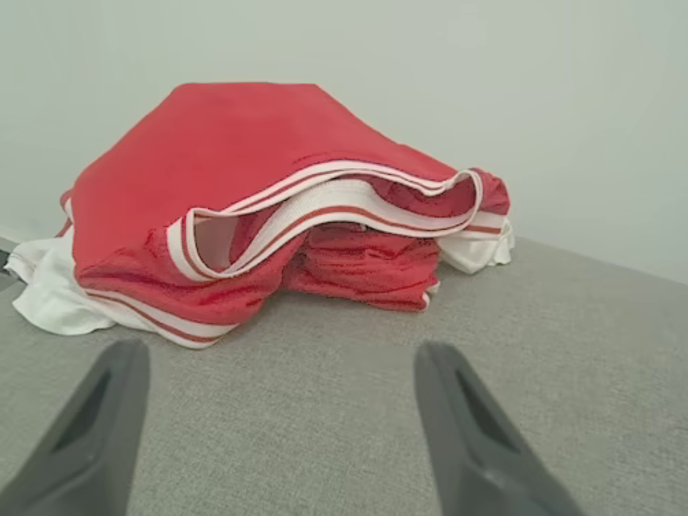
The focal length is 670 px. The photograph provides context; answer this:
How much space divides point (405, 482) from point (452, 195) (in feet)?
0.551

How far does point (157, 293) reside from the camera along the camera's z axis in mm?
322

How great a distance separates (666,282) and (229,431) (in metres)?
0.356

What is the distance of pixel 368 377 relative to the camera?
1.091ft

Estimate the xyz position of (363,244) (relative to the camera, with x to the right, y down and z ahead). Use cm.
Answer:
(1.0, -0.7, 37.6)

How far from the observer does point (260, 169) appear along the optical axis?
0.357m

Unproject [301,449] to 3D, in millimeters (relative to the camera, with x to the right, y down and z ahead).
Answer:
(-18, 83, 286)

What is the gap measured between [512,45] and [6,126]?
0.663 meters

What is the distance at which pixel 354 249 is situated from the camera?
1.241 feet

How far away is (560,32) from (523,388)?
0.445 m

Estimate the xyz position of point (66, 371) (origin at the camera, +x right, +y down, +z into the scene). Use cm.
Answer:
(-13.6, 5.6, 31.3)

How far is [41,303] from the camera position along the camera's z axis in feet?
1.120

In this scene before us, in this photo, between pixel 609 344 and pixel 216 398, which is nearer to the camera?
pixel 216 398

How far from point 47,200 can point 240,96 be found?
0.618 meters

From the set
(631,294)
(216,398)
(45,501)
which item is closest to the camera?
(45,501)

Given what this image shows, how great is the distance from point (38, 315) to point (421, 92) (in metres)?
0.497

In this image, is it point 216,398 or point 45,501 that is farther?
point 216,398

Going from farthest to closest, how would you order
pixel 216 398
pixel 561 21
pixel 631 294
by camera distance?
pixel 561 21 → pixel 631 294 → pixel 216 398

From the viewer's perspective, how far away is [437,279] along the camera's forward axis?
0.406m

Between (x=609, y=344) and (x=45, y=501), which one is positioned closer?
(x=45, y=501)

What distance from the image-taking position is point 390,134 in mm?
747

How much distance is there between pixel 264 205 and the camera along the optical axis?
33.5cm

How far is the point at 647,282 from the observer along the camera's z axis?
497 mm
